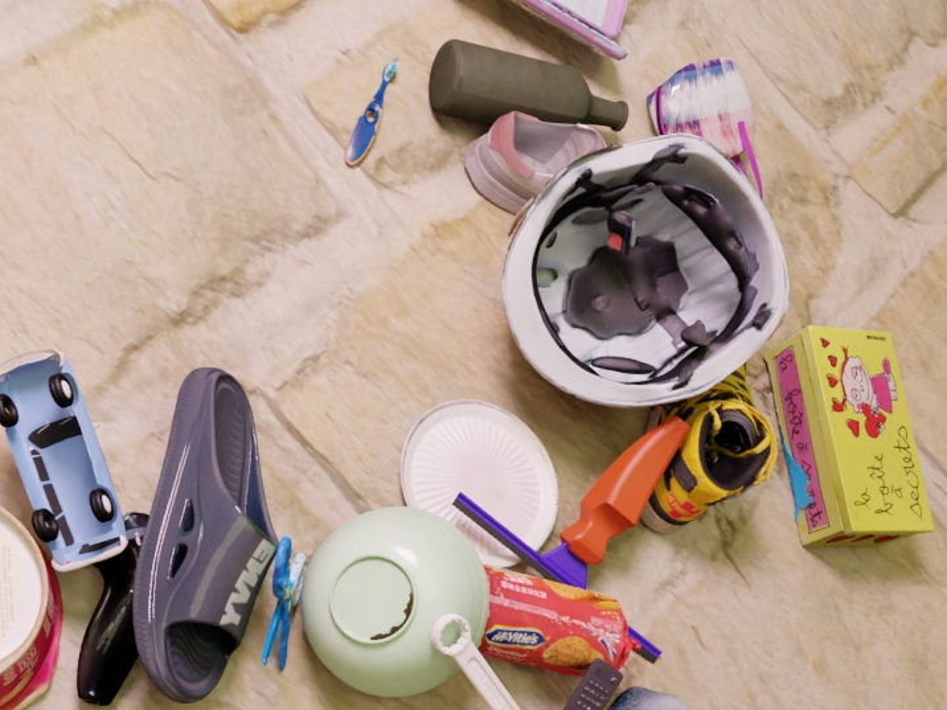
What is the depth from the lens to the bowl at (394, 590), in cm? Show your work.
Edge pixels: (396, 505), (396, 697)
Physical span across the view: about 14.6 cm
Span in pixels = 697 - 505 = 192 px
Focal length: about 1210 px
Distance = focal length * physical span / span in pixels = 1210 * 14.6 / 192 = 92.0 cm
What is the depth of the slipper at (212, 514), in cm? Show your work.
Edge pixels: (242, 386), (168, 698)
Physical span across the view: about 23.8 cm
Span in pixels = sqrt((242 - 168)^2 + (698 - 386)^2) = 321 px
Distance = focal length * physical span / span in pixels = 1210 * 23.8 / 321 = 89.7 cm
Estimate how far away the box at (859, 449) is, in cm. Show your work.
Edge pixels: (824, 326), (867, 544)
Physical span across the view: about 23.0 cm
Span in pixels = sqrt((867 - 824)^2 + (544 - 326)^2) = 222 px
Distance = focal length * physical span / span in pixels = 1210 * 23.0 / 222 = 125.4 cm
